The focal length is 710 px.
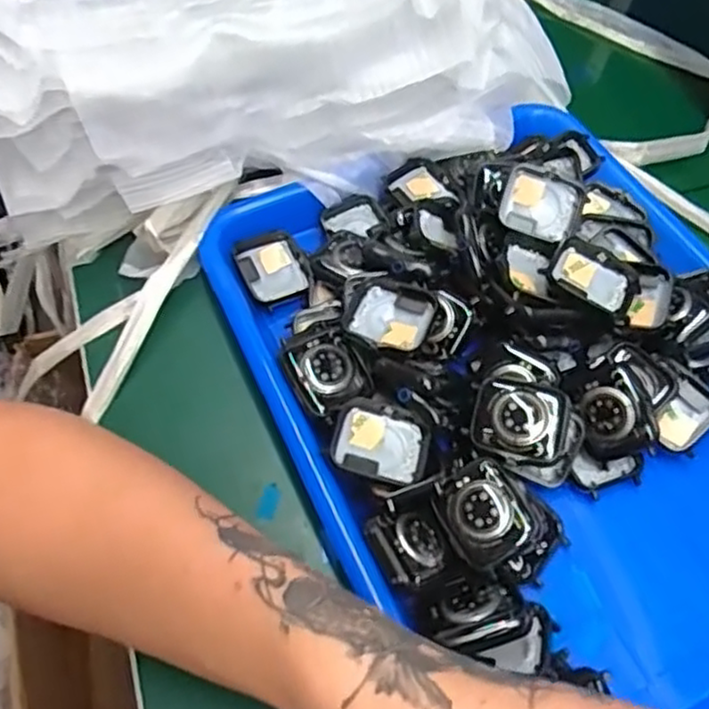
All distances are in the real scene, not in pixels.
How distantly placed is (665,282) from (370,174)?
0.18m

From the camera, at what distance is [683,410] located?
1.142 feet

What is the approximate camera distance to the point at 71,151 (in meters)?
0.36

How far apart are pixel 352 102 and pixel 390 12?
5.0 cm

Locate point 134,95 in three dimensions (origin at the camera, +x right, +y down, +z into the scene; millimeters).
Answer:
(-105, -124, 330)

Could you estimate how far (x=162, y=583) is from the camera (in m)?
0.25

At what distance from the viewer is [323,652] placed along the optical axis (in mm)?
222

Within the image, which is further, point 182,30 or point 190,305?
point 190,305

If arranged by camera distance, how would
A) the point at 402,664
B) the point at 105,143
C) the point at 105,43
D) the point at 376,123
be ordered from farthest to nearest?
the point at 376,123 → the point at 105,143 → the point at 105,43 → the point at 402,664

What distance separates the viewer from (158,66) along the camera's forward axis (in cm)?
33.0

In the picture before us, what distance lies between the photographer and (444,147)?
16.05 inches

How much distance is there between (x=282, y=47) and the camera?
347 millimetres

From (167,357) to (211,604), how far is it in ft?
0.59

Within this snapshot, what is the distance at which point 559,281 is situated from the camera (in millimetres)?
344

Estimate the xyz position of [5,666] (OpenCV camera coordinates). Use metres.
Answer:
(-0.390, 0.346, 0.842)

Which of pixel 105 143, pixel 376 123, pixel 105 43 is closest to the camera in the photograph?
pixel 105 43

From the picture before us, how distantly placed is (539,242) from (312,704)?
24.5 cm

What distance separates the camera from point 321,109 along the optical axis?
1.213 feet

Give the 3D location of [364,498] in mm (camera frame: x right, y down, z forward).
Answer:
(5, 61, 314)

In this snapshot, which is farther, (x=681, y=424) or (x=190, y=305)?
(x=190, y=305)

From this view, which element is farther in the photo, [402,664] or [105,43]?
[105,43]

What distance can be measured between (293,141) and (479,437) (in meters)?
0.19

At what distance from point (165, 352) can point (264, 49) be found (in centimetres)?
17.0
